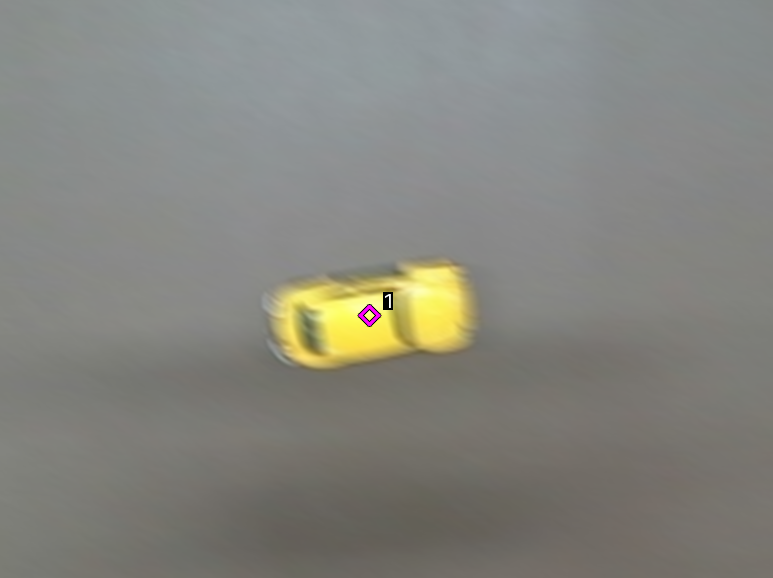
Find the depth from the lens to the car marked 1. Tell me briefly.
Estimated at 503 millimetres.
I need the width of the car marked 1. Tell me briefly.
Around 47 millimetres across.
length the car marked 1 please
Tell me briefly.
Maybe 107 millimetres.
